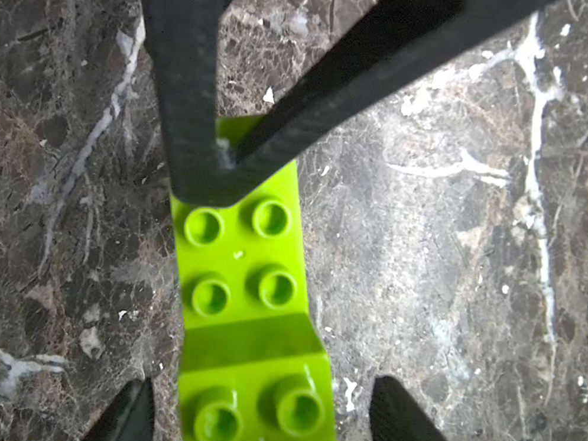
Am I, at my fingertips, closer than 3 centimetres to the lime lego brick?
yes
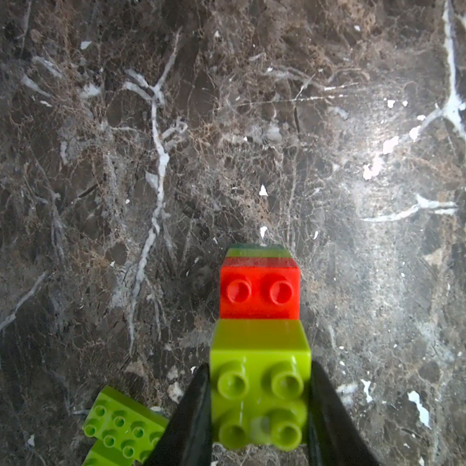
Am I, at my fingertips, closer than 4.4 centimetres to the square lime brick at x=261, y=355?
yes
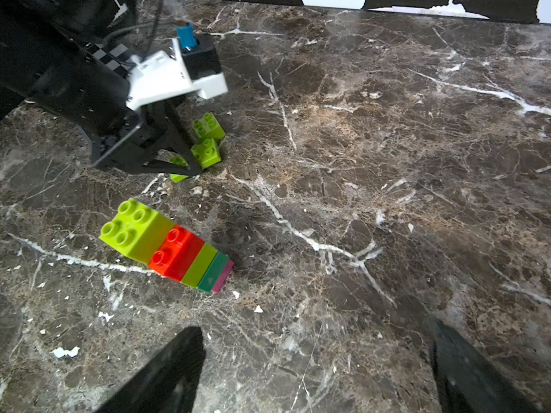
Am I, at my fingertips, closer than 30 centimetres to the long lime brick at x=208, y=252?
yes
